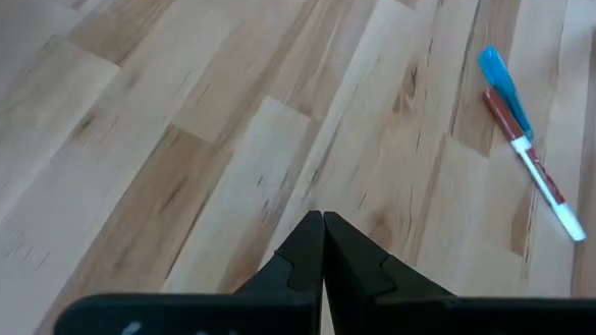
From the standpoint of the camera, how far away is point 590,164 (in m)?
0.287

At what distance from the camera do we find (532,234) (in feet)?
0.816

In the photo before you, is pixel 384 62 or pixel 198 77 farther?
pixel 384 62

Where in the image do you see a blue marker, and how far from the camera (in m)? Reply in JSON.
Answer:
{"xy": [504, 90], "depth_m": 0.277}

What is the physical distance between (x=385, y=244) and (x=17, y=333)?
0.205 meters

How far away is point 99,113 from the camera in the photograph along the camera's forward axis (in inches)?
7.73

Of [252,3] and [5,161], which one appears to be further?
[252,3]

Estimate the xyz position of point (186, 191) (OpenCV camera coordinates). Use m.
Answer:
(-0.066, 0.015, 0.196)

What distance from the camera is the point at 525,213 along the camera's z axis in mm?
253

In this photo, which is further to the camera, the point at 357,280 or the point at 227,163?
the point at 227,163

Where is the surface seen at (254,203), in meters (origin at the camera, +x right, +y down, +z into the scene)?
(-0.027, 0.022, 0.204)

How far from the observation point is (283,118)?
226 millimetres

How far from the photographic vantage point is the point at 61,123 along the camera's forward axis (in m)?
0.189

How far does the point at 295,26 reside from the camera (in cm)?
25.2

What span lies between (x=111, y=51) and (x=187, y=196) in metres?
0.107

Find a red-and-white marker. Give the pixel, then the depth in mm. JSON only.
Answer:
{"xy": [536, 174], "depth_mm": 261}

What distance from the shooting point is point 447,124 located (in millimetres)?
260

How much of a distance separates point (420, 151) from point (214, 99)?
0.152m

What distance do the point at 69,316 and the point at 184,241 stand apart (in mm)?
161
